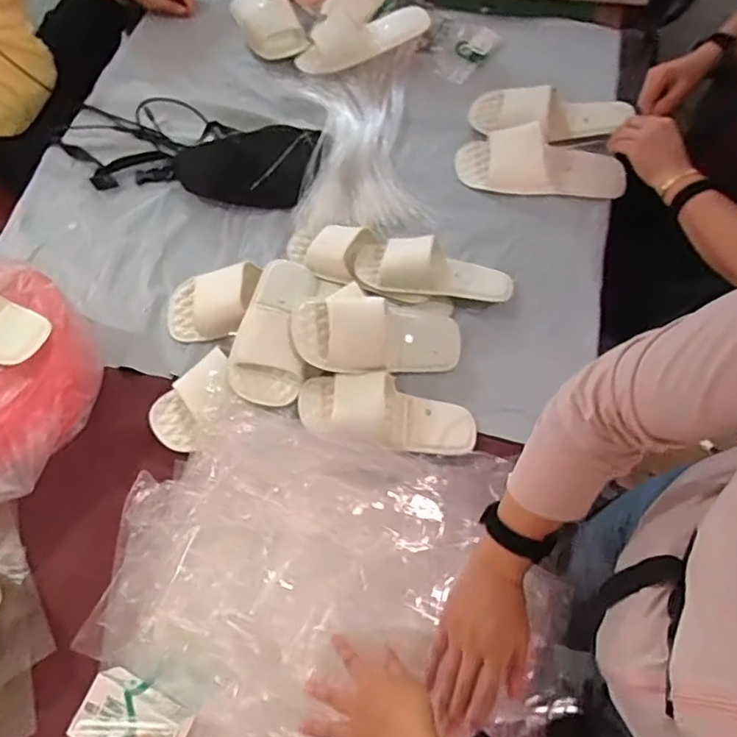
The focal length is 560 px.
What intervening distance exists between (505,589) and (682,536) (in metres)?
0.173

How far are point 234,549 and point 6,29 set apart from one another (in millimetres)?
1027

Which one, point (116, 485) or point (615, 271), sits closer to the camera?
point (116, 485)

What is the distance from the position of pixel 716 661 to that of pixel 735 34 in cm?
93.4

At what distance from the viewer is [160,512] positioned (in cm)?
65.3

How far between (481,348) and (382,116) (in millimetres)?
444

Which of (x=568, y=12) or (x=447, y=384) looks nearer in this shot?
(x=447, y=384)

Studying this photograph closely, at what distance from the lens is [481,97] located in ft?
3.119

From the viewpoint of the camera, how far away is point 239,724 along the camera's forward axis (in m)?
0.586

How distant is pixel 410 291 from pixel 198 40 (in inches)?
25.78

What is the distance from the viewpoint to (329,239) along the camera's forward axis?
807 millimetres

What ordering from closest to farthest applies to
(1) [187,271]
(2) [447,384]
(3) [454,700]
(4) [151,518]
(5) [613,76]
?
(3) [454,700] → (4) [151,518] → (2) [447,384] → (1) [187,271] → (5) [613,76]

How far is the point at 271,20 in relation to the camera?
39.97 inches

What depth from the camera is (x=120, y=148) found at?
0.954 metres

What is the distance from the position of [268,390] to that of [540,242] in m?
0.469

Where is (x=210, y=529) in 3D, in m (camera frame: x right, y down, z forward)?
(-0.176, 0.180, 0.631)

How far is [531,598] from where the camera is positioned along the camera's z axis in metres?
0.620

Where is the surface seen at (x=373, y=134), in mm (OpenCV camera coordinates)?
(8, -390, 930)

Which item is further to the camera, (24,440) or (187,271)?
(187,271)

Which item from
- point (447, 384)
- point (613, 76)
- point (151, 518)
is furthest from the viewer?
point (613, 76)

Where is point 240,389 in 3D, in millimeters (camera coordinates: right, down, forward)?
(-164, 27, 722)

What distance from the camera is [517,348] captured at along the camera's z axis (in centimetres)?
80.1

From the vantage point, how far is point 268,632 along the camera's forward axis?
1.987ft
